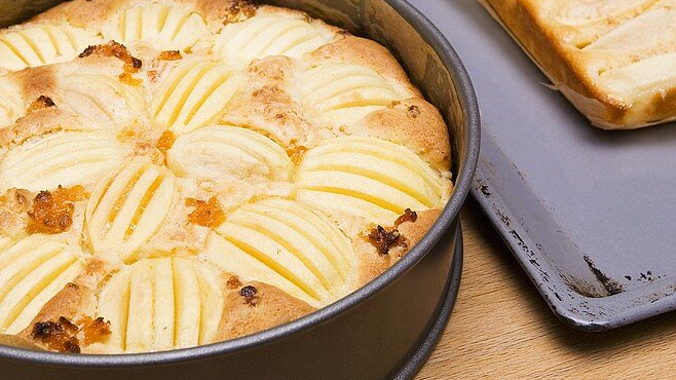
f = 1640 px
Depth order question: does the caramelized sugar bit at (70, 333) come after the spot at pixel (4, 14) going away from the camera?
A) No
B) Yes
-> A
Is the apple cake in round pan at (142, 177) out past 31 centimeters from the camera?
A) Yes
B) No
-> A
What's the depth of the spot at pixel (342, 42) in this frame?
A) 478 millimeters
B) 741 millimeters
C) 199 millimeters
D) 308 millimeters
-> B
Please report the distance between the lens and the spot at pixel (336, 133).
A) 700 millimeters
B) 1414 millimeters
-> A
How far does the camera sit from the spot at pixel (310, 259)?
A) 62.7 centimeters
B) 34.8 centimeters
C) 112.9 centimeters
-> A
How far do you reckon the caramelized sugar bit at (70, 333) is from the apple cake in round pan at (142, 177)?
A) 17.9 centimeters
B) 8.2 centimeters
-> B
